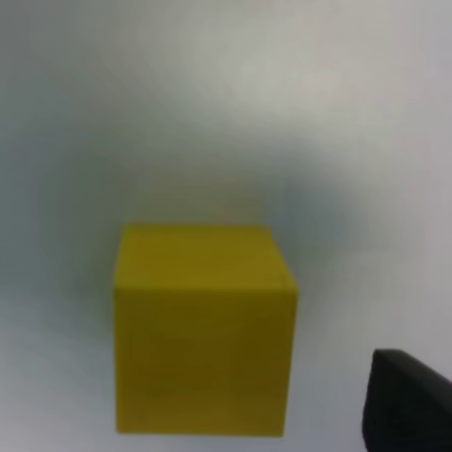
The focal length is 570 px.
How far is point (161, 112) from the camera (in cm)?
14.0
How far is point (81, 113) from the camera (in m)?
0.14
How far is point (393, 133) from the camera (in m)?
0.14
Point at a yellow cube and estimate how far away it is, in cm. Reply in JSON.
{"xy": [205, 298], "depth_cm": 11.9}
